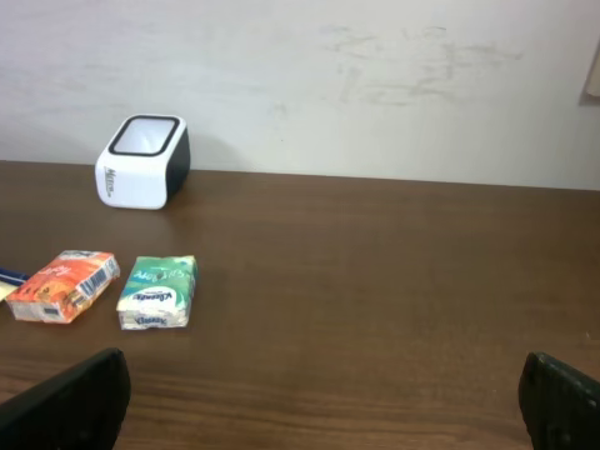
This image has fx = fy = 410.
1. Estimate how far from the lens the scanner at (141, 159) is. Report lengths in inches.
Around 20.0 in.
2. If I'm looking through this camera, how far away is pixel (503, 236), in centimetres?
Somewhere near 47.9 cm.
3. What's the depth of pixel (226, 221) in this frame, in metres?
It's about 0.506 m away.
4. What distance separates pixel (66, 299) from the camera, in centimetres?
Approximately 34.1 cm.
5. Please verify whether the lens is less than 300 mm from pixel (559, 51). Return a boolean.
false
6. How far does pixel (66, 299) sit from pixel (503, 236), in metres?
Roughly 0.461 m in a straight line.
